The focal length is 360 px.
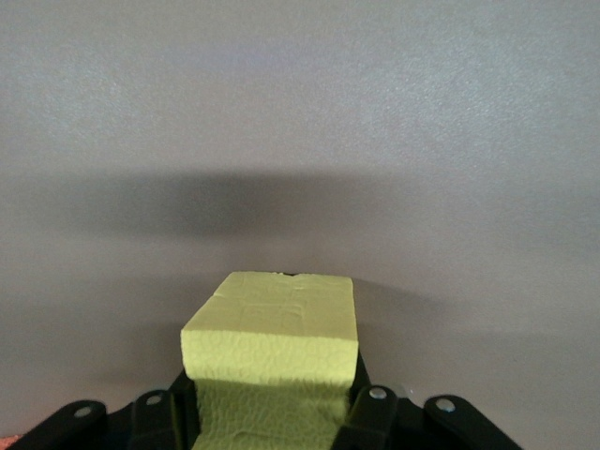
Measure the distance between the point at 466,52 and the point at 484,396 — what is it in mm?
155

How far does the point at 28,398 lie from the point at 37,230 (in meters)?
0.101

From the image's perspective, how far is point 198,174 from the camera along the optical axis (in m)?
0.165

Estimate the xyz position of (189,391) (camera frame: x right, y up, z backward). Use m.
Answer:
(-0.038, -0.056, -0.122)

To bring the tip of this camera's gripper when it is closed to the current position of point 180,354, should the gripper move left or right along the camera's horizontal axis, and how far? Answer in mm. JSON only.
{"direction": "left", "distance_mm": 52}

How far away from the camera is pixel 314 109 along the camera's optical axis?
0.154 metres

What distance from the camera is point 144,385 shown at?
193 millimetres

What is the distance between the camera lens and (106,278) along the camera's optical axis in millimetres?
182

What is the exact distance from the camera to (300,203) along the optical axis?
0.163 meters

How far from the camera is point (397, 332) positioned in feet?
0.561

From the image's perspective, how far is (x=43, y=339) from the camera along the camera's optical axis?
0.194 metres

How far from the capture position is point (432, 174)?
15.4 centimetres

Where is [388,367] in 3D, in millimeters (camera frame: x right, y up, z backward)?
(42, -68, -175)

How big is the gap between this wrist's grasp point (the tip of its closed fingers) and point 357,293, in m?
0.047

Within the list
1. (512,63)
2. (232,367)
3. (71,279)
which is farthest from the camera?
(71,279)

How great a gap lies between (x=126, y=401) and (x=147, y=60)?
0.176 m

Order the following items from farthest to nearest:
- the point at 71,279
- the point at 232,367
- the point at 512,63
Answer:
the point at 71,279 → the point at 512,63 → the point at 232,367

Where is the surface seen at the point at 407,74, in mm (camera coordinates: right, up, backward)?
(43, 62, -147)

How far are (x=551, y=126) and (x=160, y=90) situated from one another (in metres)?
0.165

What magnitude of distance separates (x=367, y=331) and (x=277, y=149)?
9.5 centimetres

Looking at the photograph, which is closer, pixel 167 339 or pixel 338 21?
pixel 338 21

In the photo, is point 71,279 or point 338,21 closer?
point 338,21

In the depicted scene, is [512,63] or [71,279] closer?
[512,63]

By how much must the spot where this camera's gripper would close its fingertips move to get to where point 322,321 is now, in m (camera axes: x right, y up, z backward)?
(0.018, 0.027, 0.037)

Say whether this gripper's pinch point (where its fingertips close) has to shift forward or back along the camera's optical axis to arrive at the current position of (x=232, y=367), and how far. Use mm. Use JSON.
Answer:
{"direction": "back", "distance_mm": 45}

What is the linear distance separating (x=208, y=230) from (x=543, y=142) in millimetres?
149

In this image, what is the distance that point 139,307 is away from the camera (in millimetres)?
183
